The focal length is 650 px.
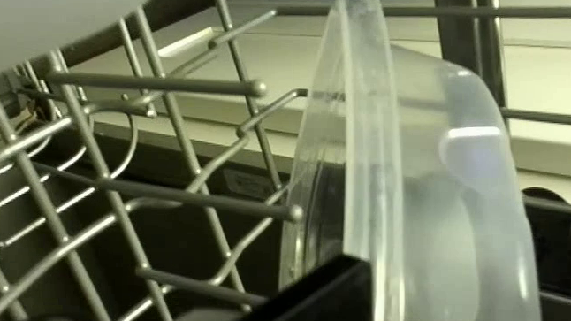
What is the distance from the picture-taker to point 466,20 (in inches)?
10.31

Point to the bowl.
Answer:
[445,206]

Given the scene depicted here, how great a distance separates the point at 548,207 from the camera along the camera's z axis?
265 mm

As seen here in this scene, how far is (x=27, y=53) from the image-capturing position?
0.118 metres

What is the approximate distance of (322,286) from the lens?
0.123 meters

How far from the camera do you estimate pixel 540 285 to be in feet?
0.934

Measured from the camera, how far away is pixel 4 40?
0.365ft

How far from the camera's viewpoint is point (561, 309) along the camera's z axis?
293mm

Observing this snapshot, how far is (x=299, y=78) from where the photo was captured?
0.509m
